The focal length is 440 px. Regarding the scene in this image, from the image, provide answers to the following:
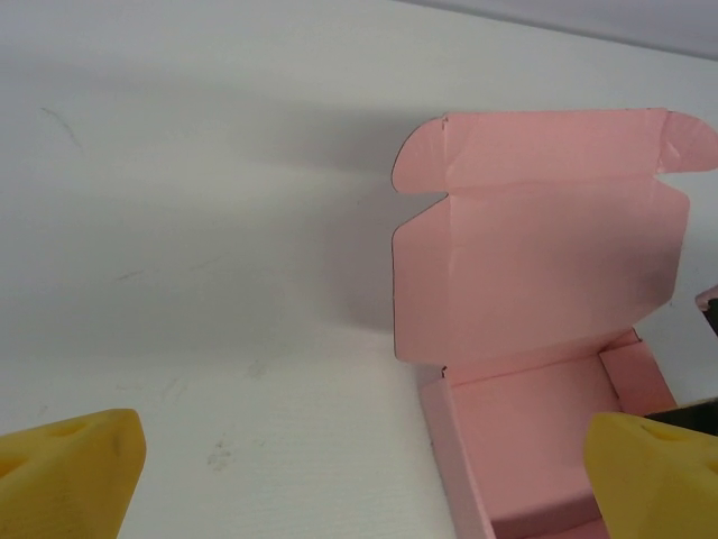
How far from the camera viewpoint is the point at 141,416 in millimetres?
246

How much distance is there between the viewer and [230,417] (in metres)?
0.256

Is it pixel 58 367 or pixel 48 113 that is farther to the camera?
pixel 48 113

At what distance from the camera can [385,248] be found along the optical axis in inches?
12.93

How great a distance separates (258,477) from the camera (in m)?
0.246

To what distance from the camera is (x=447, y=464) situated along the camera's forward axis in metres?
0.259

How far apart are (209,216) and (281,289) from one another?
0.073 metres

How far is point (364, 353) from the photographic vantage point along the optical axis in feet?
0.954

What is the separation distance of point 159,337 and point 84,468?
0.664 ft

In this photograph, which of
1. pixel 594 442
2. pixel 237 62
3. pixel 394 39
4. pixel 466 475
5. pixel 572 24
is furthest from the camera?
pixel 572 24

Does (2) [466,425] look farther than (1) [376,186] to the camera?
No

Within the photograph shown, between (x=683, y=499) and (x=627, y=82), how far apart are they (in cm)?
55.1

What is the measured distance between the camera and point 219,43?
379mm

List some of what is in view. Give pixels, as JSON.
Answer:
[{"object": "box", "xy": [539, 281]}]

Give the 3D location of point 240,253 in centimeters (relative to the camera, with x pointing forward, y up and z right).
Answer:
(30.1, 1.1, -7.9)

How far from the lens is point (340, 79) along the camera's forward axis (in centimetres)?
39.2

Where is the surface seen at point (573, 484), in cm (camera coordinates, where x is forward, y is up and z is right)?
(28.1, -13.8, 14.0)

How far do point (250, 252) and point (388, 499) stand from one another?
179 millimetres
